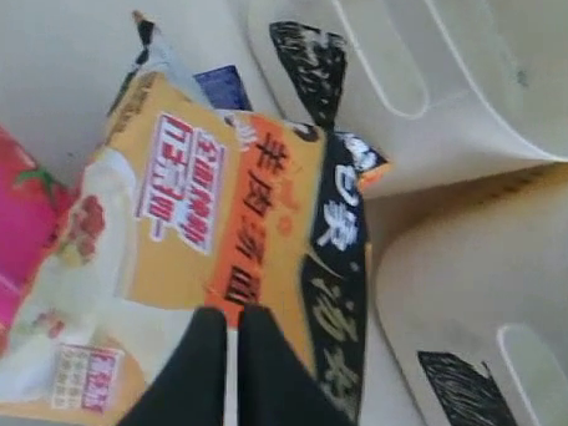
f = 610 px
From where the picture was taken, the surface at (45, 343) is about 191 mm away.
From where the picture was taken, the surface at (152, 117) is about 222 mm away.
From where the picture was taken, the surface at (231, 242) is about 218 mm away.
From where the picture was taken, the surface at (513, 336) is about 292 mm away.
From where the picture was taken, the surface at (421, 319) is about 342 mm away.
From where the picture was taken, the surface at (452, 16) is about 473 mm away.
